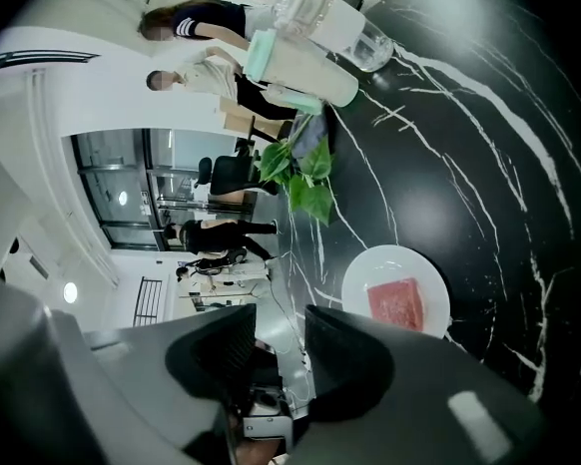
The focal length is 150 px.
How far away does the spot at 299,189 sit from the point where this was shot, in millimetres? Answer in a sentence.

The camera is separated from the spot at 299,189 by 316 mm.

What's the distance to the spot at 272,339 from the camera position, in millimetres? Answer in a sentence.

Seen from the camera, the spot at 272,339 lies at a depth of 2449 mm.

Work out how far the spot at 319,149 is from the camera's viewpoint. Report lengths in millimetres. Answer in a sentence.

From the lens, the spot at 319,149 is about 237 mm away.

